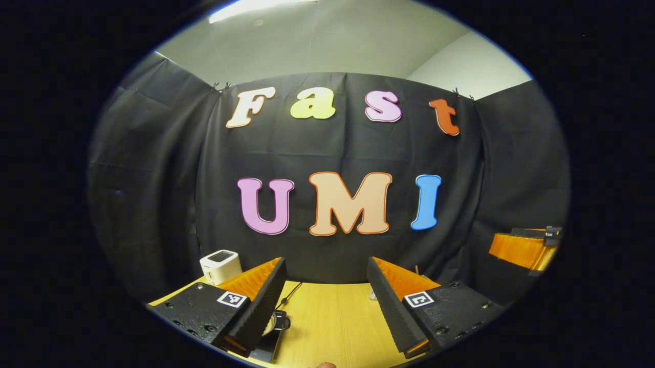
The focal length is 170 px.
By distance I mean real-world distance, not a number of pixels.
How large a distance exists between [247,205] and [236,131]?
1.468 ft

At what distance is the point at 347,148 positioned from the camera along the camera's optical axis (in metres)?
0.663

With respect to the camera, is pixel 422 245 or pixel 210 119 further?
pixel 210 119

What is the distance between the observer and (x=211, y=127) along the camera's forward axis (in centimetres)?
74.1

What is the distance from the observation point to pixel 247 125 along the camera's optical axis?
718 millimetres

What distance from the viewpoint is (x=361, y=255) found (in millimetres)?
656

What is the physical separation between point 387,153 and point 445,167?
10.96 inches

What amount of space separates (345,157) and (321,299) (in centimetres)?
68.2

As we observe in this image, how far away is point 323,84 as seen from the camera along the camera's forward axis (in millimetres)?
684

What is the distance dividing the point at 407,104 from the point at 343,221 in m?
0.685

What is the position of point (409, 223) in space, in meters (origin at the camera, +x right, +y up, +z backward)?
(0.349, -0.179, -0.622)

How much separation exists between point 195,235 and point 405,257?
1.171m

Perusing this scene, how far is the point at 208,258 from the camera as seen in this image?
0.550m

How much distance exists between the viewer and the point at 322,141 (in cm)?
67.2

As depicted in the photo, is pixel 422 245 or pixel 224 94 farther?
pixel 224 94

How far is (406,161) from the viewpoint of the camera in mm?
615

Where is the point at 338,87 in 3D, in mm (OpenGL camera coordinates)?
(54, 554, -669)

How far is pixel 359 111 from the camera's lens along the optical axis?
65.9cm

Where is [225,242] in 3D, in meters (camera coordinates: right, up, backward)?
(-0.552, -0.344, -0.716)

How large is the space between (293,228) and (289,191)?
0.185 metres
